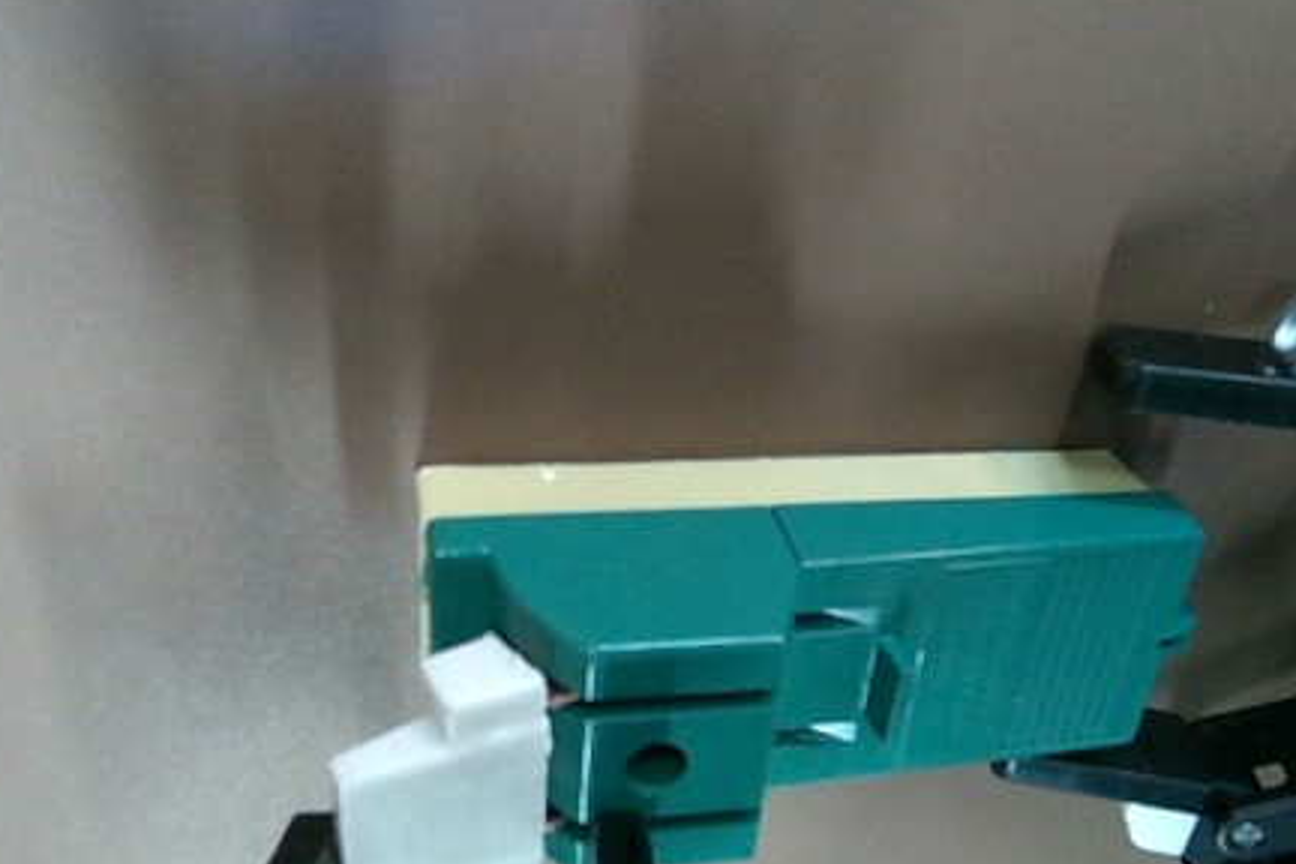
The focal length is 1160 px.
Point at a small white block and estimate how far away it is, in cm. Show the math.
Pixel: (442, 799)
Endpoints: (331, 771), (544, 771)
Span in the image = 544 - 331 = 213 px
True span ≈ 2.7 cm
Distance = focal length · true span / span in the image = 1160 · 2.7 / 213 = 14.7 cm
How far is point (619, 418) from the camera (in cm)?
18.2
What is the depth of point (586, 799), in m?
0.152
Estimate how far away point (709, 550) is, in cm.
16.0
